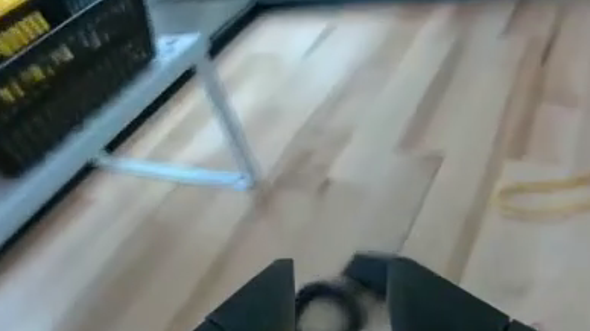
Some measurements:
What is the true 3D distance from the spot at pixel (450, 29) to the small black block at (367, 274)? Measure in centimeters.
about 33.0 centimeters
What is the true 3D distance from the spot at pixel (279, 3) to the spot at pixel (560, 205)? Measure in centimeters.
about 52.1 centimeters
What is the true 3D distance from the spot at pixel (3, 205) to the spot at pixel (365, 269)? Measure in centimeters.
about 20.7 centimeters
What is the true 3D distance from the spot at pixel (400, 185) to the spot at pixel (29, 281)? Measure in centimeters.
about 31.4 centimeters
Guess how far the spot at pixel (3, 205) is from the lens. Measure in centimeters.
about 24.2 centimeters
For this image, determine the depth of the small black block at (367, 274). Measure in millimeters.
about 308 millimeters
